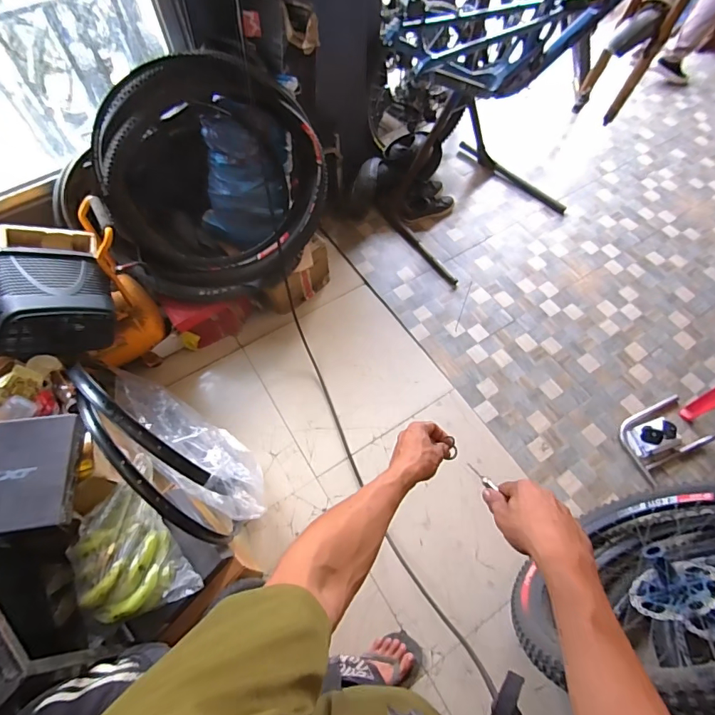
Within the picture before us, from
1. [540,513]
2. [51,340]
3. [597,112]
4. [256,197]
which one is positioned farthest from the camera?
[597,112]

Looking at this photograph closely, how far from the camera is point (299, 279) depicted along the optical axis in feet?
5.677

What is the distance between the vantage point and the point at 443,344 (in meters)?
1.718

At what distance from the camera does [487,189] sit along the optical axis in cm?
216.8

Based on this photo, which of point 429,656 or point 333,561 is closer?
point 333,561

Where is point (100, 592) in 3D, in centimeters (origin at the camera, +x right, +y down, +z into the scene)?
(-53.9, 48.2, 93.9)

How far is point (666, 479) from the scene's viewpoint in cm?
151.2

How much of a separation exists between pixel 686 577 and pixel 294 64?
70.81 inches

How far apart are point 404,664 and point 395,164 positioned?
6.018 feet

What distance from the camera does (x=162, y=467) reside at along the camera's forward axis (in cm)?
110.6

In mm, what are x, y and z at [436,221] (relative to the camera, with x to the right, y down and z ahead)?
(378, -672, 2028)

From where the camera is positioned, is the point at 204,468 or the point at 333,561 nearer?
the point at 333,561

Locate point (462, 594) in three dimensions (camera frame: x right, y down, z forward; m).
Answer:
(0.310, 0.693, 1.357)

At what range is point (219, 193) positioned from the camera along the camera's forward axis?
145.9cm

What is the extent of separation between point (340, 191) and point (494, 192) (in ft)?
2.747

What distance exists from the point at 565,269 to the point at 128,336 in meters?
1.807

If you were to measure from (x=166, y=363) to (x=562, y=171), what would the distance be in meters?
2.162

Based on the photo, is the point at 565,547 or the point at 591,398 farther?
the point at 591,398

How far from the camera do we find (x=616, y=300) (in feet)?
6.204

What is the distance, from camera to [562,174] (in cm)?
220.9

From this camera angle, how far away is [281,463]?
1519 millimetres

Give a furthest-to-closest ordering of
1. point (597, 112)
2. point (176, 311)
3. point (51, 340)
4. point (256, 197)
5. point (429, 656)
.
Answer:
1. point (597, 112)
2. point (176, 311)
3. point (256, 197)
4. point (429, 656)
5. point (51, 340)

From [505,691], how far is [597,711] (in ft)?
1.082
